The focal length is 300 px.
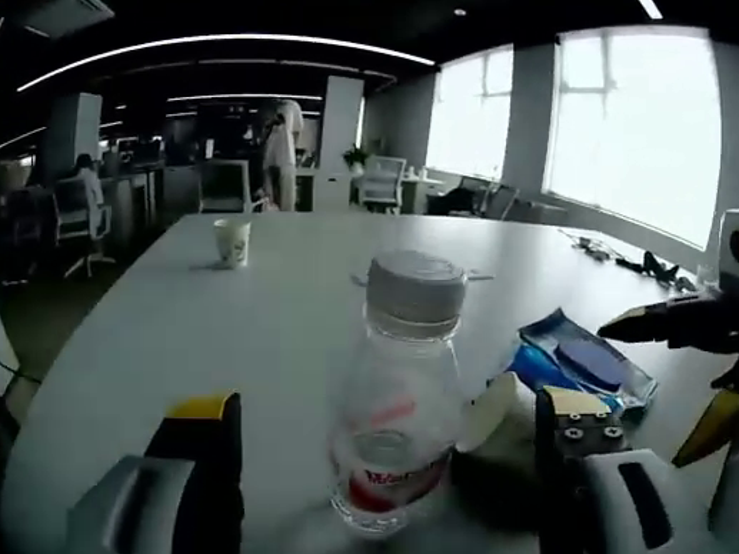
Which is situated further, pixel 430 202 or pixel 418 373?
pixel 430 202

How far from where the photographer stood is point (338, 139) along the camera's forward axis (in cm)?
523.0

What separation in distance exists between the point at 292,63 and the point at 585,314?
5.541 m

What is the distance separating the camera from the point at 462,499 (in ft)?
0.544

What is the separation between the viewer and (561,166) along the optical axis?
2.310 m

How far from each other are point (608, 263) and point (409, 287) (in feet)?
3.736

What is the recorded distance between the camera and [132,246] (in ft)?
8.033

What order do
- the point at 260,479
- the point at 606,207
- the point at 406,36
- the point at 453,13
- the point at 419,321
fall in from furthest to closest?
1. the point at 406,36
2. the point at 453,13
3. the point at 606,207
4. the point at 260,479
5. the point at 419,321

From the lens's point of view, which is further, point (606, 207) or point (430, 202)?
point (430, 202)

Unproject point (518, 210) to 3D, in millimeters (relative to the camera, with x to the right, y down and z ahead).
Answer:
(1315, -583, 2406)

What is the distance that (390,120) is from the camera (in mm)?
5354

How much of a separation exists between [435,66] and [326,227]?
4.582 metres

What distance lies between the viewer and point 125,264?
206.9 cm

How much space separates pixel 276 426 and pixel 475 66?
4493mm

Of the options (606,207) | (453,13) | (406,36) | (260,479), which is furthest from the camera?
(406,36)

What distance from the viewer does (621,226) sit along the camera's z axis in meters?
1.740

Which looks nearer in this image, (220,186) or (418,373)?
(418,373)

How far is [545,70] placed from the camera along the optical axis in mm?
2188

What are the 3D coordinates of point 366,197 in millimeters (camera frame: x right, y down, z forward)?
(-33, -878, 3278)

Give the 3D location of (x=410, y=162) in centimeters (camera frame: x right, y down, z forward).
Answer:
(69.2, -193.2, 480.3)

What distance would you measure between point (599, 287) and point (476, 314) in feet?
1.474

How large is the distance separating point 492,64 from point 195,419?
4.268m

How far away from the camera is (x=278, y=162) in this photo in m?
2.347
